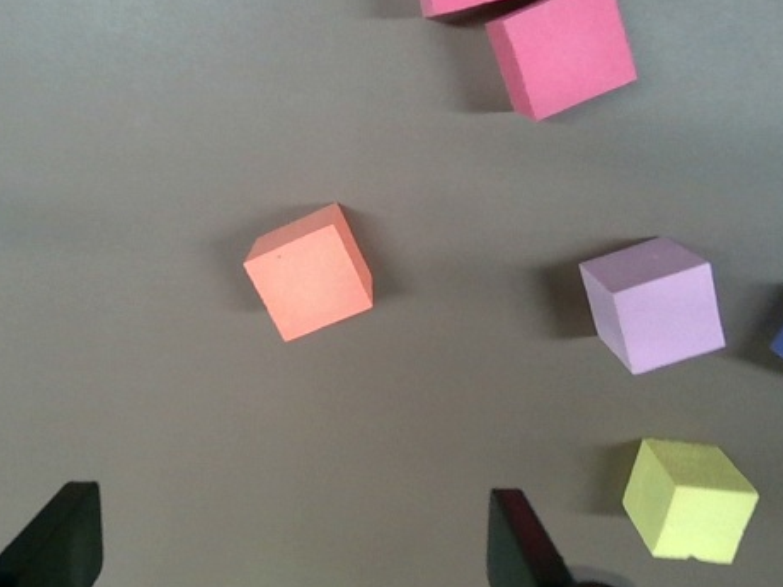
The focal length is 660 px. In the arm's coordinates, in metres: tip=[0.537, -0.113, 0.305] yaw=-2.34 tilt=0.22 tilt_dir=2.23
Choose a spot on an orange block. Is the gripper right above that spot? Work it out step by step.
Orange block: pixel (307, 269)
Where the gripper would land: (332, 251)
Gap right in the image ≈ -0.016 m
Gap up in the image ≈ -0.012 m
Image right, in the arm's axes = (cos(yaw), sin(yaw)) = (cos(-2.34), sin(-2.34)) = (-0.696, -0.718)
Image up, in the arm's axes = (-sin(yaw), cos(yaw)) = (0.718, -0.696)
Move = gap right × image right + gap up × image up = -0.016 × (-0.696, -0.718) + (-0.012) × (0.718, -0.696) = (0.003, 0.020) m
New position = tip + move = (0.537, -0.113) + (0.003, 0.020) = (0.540, -0.093) m
Length of the move = √(0.003² + 0.020²) = 0.02022 m
Lined up (within 0.02 m)? 0.02022 ≥ 0.02, so no
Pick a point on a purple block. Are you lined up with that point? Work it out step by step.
Purple block: pixel (651, 290)
Where the gripper would land: (332, 251)
Gap right in the image ≈ 0.195 m
Gap up in the image ≈ -0.027 m
Image right, in the arm's axes = (cos(yaw), sin(yaw)) = (cos(-2.34), sin(-2.34)) = (-0.696, -0.718)
Image up, in the arm's axes = (-sin(yaw), cos(yaw)) = (0.718, -0.696)
Move = gap right × image right + gap up × image up = 0.195 × (-0.696, -0.718) + (-0.027) × (0.718, -0.696) = (-0.155, -0.121) m
New position = tip + move = (0.537, -0.113) + (-0.155, -0.121) = (0.382, -0.234) m
Length of the move = √((-0.155)² + (-0.121)²) = 0.197 m
Lined up (within 0.02 m)? 0.197 ≥ 0.02, so no
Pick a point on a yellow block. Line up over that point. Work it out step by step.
Yellow block: pixel (690, 502)
Where the gripper would land: (332, 251)
Gap right in the image ≈ 0.247 m
Gap up in the image ≈ -0.188 m
Image right, in the arm's axes = (cos(yaw), sin(yaw)) = (cos(-2.34), sin(-2.34)) = (-0.696, -0.718)
Image up, in the arm's axes = (-sin(yaw), cos(yaw)) = (0.718, -0.696)
Move = gap right × image right + gap up × image up = 0.247 × (-0.696, -0.718) + (-0.188) × (0.718, -0.696) = (-0.307, -0.046) m
New position = tip + move = (0.537, -0.113) + (-0.307, -0.046) = (0.230, -0.159) m
Length of the move = √((-0.307)² + (-0.046)²) = 0.310 m
Lined up to begin with (within 0.02 m)? 0.310 ≥ 0.02, so no
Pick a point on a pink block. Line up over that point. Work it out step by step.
Pink block: pixel (560, 48)
Where the gripper would land: (332, 251)
Gap right in the image ≈ 0.128 m
Gap up in the image ≈ 0.116 m
Image right, in the arm's axes = (cos(yaw), sin(yaw)) = (cos(-2.34), sin(-2.34)) = (-0.696, -0.718)
Image up, in the arm's axes = (-sin(yaw), cos(yaw)) = (0.718, -0.696)
Move = gap right × image right + gap up × image up = 0.128 × (-0.696, -0.718) + 0.116 × (0.718, -0.696) = (-0.006, -0.173) m
New position = tip + move = (0.537, -0.113) + (-0.006, -0.173) = (0.531, -0.286) m
Length of the move = √((-0.006)² + (-0.173)²) = 0.173 m
Lined up to begin with (within 0.02 m)? 0.173 ≥ 0.02, so no
